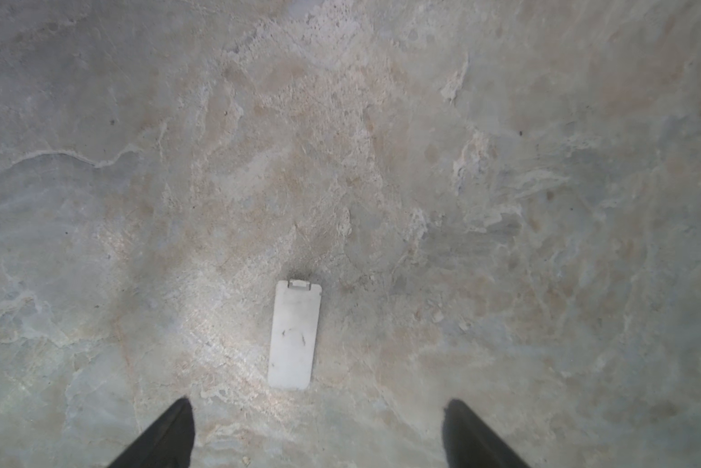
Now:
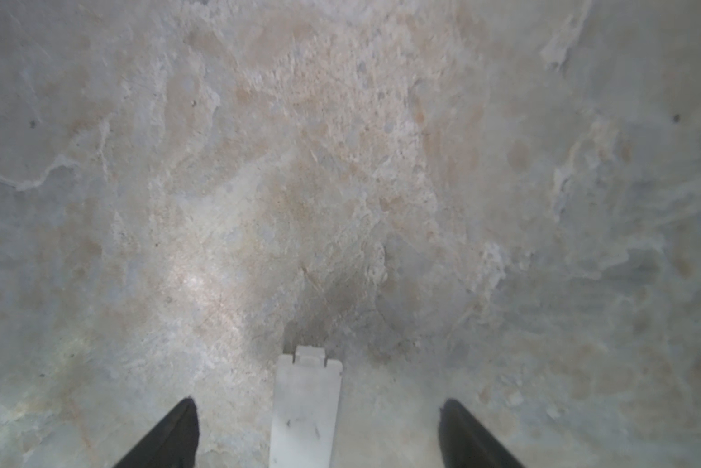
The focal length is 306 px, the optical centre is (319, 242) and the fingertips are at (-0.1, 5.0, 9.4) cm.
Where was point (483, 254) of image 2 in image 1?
[412, 216]
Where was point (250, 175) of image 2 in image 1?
[261, 161]
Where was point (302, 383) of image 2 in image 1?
[294, 301]
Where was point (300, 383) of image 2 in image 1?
[292, 300]
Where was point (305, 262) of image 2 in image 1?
[296, 220]
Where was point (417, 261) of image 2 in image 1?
[370, 220]
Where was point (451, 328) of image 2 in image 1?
[394, 266]
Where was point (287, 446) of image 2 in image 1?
[281, 351]
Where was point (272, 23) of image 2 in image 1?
[278, 66]
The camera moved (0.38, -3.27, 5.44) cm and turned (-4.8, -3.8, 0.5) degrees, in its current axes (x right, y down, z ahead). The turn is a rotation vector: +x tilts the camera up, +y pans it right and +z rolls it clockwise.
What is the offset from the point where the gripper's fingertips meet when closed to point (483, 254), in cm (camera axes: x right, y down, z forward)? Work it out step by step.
Match in image 1: (412, 216)
Lens distortion: small
With the camera's turn undone = (412, 216) rotated by (4.8, 3.8, -0.5) degrees = (435, 188)
Shift in y = 188 - 254 = -66 px
Pixels from centre = 188 - 242 = -54 px
Depth = (focal length · move down - pixels from centre · move ahead) / shift = (306 · (-3.27) - (-54) · 5.44) / (-66) = (-1000.62 - (-293.76)) / (-66) = -706.86 / (-66) = 10.7 cm
Right of the camera = (x - centre x) · depth / focal length = (483 - 319) · 10.7 / 306 = 5.7 cm
Down from the camera = (y - centre y) · depth / focal length = (254 - 242) · 10.7 / 306 = 0.4 cm
From the fingertips = (right, down, depth) - fingertips = (5.7, 0.4, 10.7) - (-0.1, 5.0, 9.4) = (5.8, -4.6, 1.3) cm
If I closed now, would that point be between the fingertips? no
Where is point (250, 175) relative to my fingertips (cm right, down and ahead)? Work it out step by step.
Match in image 1: (261, 161)
Lens distortion: small, but non-square pixels can throw off triangulation
Depth by eye ≈ 11.0 cm
Right of the camera = (x - centre x) · depth / focal length = (250 - 319) · 11.0 / 306 = -2.5 cm
Down from the camera = (y - centre y) · depth / focal length = (175 - 242) · 11.0 / 306 = -2.4 cm
From the fingertips = (right, down, depth) - fingertips = (-2.5, -2.4, 11.0) - (-0.1, 5.0, 9.4) = (-2.4, -7.4, 1.6) cm
If I closed now, would that point be between the fingertips? no
